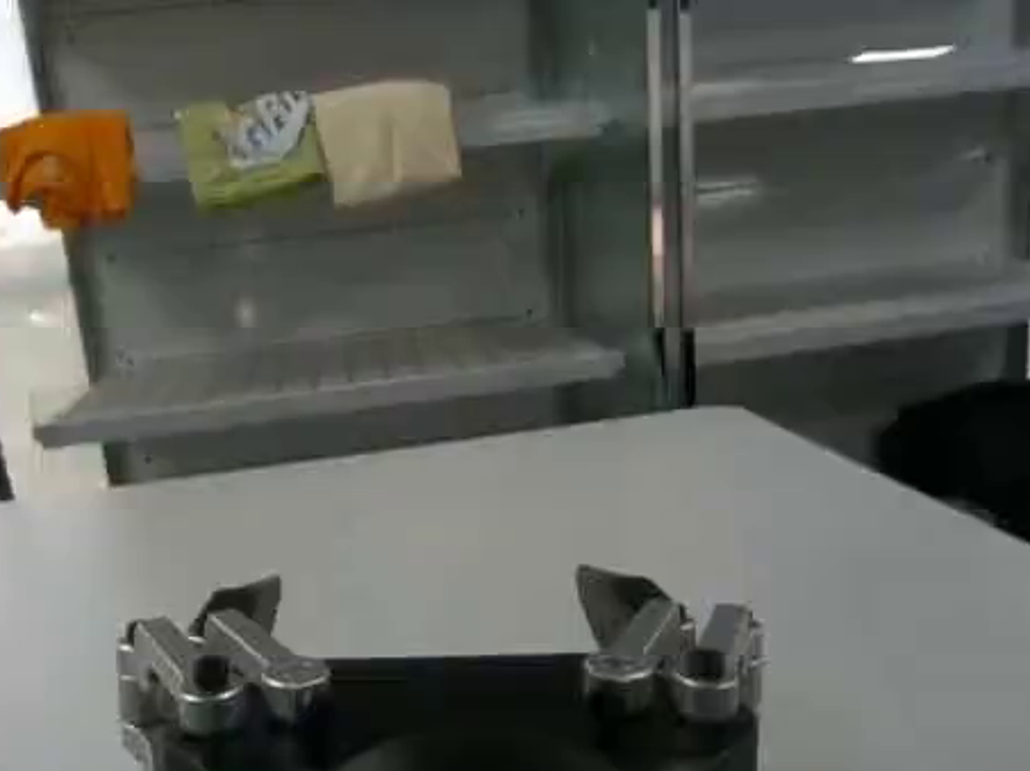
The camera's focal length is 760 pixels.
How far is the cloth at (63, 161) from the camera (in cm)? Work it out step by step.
True size ≈ 15.5 cm
Edges: (63, 112), (63, 228)
Size in pixels = 228 − 112 = 116 px
Depth = focal length × true size ÷ size in pixels = 760 × 15.5 ÷ 116 = 101.6 cm
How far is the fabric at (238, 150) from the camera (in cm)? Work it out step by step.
True size ≈ 18.0 cm
Edges: (188, 161), (314, 134)
Size in pixels = √((314 − 188)² + (161 − 134)²) = 129 px
Depth = focal length × true size ÷ size in pixels = 760 × 18.0 ÷ 129 = 106.0 cm
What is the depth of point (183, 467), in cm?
151.9
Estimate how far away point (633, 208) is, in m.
1.076
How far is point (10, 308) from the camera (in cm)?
164.9
